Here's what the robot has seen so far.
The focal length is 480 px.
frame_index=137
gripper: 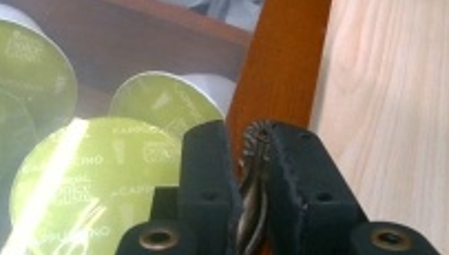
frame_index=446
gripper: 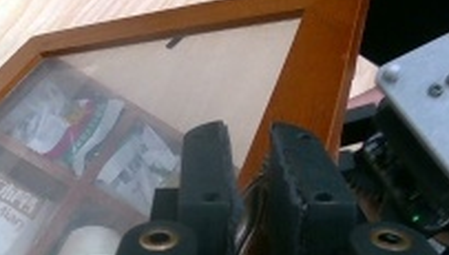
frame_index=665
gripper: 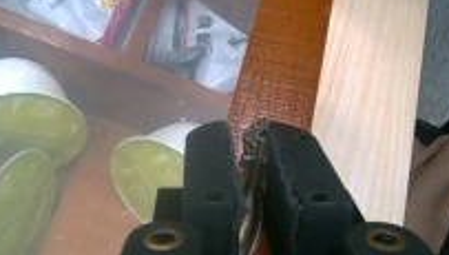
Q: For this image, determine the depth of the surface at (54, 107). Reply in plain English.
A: I'd say 16.3 cm.
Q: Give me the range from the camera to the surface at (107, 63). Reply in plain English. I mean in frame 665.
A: 16.9 cm from the camera.
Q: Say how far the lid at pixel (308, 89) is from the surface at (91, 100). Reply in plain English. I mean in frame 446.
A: Around 11.4 cm.
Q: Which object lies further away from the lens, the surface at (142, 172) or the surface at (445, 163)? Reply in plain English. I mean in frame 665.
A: The surface at (445, 163) is the more distant one.
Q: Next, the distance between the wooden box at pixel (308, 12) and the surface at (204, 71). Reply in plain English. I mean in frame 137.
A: It's about 4.7 cm.
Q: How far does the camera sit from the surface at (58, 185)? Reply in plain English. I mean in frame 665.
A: That's 15.3 cm.
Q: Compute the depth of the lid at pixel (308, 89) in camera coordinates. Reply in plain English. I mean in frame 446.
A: I'd say 16.9 cm.
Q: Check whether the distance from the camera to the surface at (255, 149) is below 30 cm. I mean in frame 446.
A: yes
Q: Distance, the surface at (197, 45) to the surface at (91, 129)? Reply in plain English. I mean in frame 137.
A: Somewhere around 4.8 cm.
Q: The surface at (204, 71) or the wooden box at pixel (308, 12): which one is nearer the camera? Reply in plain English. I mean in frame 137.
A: The closer one is the surface at (204, 71).
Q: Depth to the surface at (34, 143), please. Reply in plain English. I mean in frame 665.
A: 15.8 cm or so.
